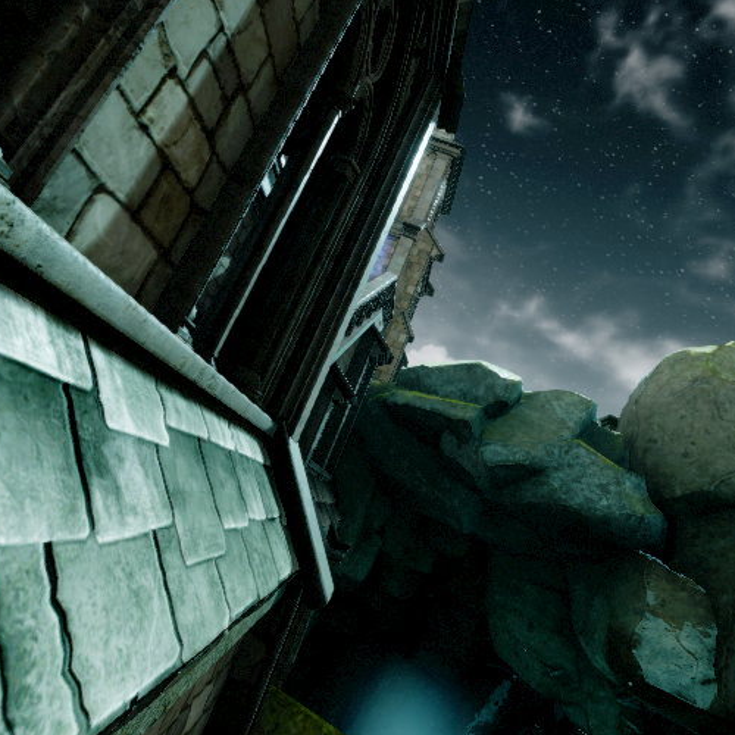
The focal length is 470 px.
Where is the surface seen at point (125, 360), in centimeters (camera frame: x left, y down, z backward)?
(108, -3, -222)

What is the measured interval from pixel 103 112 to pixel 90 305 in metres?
0.72

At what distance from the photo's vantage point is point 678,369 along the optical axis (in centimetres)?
1285

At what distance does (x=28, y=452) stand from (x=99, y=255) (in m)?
1.00

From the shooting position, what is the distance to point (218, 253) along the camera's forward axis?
2.69 metres

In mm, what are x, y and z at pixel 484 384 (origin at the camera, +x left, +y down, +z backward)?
(-3690, 543, -14445)

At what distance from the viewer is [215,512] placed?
107 inches

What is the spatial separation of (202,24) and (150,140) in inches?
22.6

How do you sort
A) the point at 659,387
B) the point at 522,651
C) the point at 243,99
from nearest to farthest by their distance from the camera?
the point at 243,99
the point at 659,387
the point at 522,651

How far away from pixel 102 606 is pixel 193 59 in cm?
222

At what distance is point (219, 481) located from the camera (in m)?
3.01

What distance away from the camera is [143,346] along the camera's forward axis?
86.4 inches

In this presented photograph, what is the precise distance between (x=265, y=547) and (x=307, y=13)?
361cm

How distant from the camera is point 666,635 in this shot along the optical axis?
10418 mm

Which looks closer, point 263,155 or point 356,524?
point 263,155

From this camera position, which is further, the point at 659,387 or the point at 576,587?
the point at 576,587

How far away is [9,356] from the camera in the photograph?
1425mm

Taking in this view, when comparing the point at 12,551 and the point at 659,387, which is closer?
the point at 12,551

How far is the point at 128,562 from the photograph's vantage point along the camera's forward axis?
1.69 m

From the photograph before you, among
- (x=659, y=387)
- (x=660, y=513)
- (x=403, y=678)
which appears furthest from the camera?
(x=403, y=678)

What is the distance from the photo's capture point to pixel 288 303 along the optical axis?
4.68 m

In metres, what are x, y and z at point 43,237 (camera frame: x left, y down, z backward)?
(0.97, -0.39, -1.51)

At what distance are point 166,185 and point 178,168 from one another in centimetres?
11
